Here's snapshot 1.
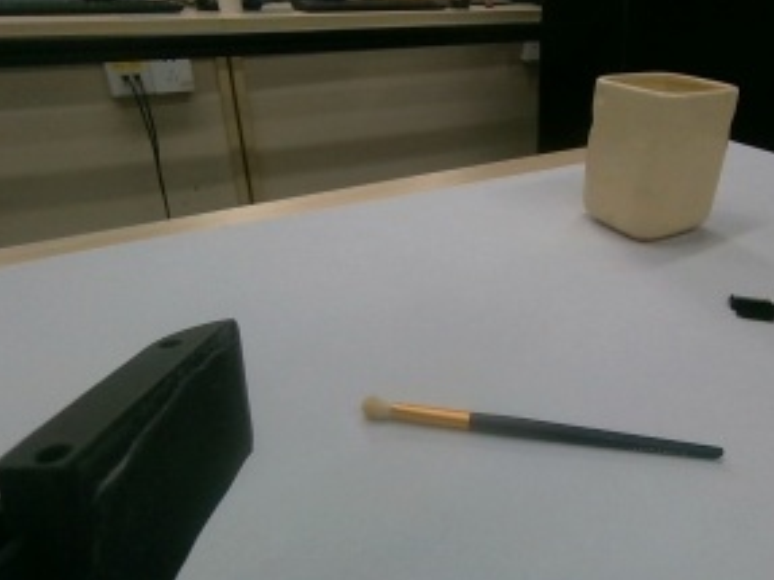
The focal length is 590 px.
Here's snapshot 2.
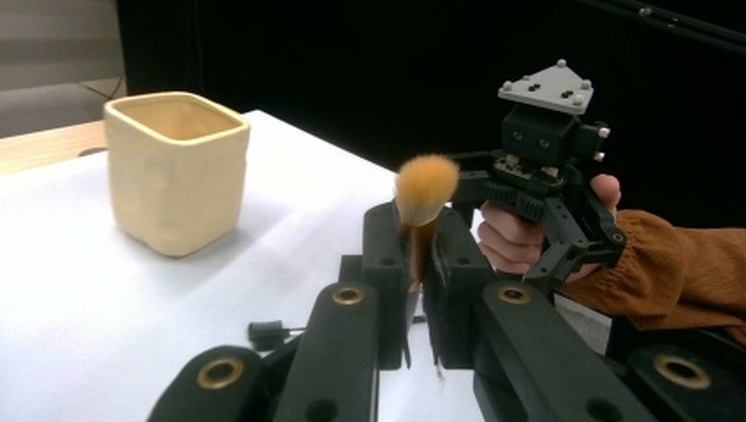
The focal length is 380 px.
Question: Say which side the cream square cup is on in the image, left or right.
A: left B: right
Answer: A

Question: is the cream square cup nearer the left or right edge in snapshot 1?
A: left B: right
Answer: B

